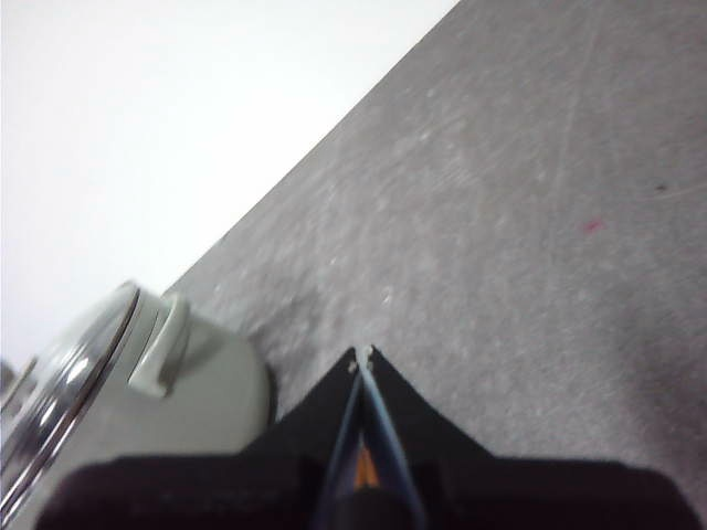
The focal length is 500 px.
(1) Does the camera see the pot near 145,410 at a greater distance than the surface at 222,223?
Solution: No
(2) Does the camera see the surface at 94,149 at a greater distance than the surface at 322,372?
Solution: Yes
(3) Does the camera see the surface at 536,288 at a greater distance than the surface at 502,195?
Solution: No
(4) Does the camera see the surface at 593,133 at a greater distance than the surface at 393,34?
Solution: No
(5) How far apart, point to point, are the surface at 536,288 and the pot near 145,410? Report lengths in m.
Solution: ~0.246 m
